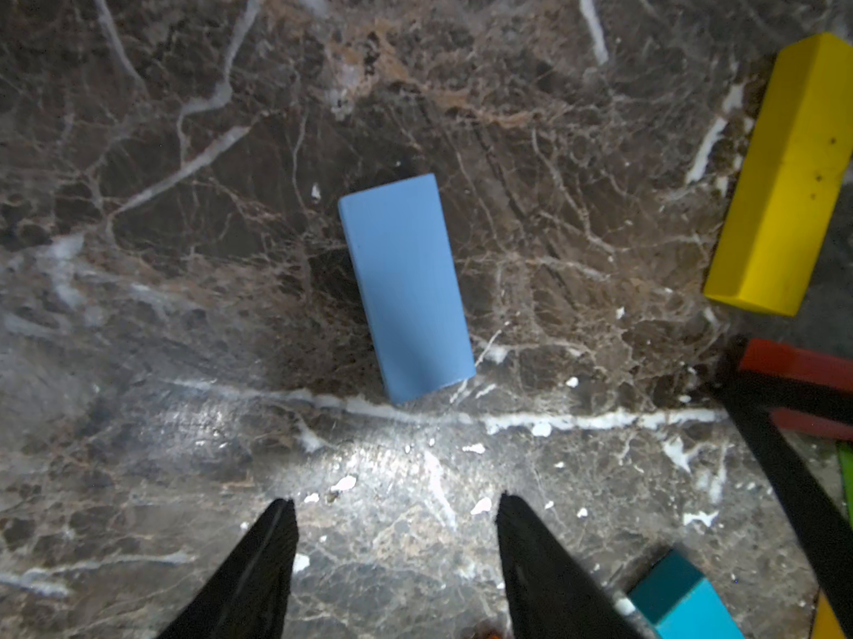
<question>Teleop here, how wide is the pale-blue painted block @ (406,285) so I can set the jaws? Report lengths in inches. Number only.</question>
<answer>1.2</answer>
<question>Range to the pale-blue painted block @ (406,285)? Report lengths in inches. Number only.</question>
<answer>4.2</answer>
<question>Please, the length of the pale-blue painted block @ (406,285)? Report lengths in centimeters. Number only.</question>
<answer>6.0</answer>
